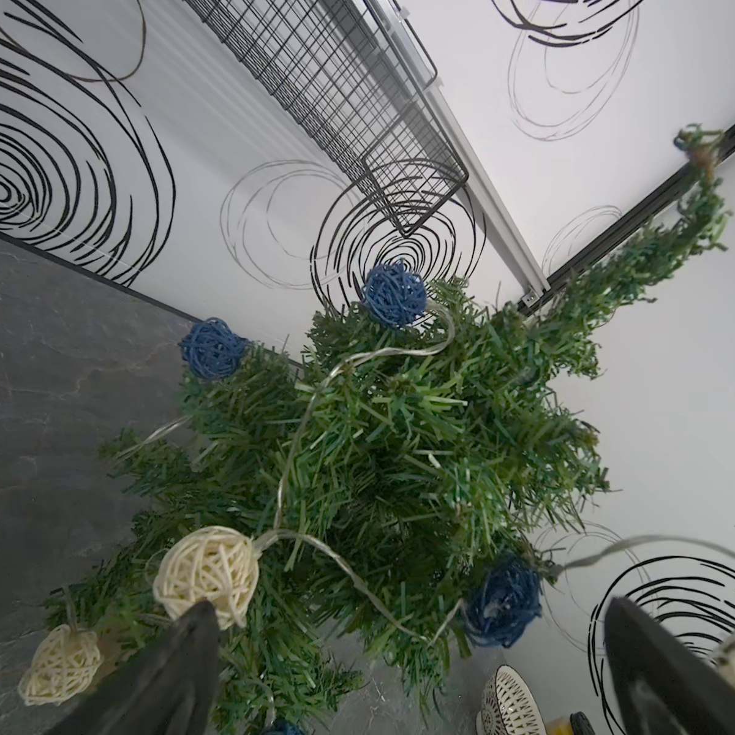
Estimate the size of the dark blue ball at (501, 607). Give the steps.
Physical span ≈ 3.9 cm
Edges: (471, 640), (534, 572)
Apparent span = √((534 − 471)² + (640 − 572)²) = 93 px
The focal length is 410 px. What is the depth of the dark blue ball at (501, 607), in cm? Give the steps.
Depth = focal length × physical span / apparent span = 410 × 3.9 / 93 = 17.2 cm
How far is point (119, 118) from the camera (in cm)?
42.7
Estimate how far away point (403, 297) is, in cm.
19.4
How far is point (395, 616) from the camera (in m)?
0.188
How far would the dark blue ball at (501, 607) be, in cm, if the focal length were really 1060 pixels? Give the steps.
Depth = focal length × physical span / apparent span = 1060 × 3.9 / 93 = 44.5 cm
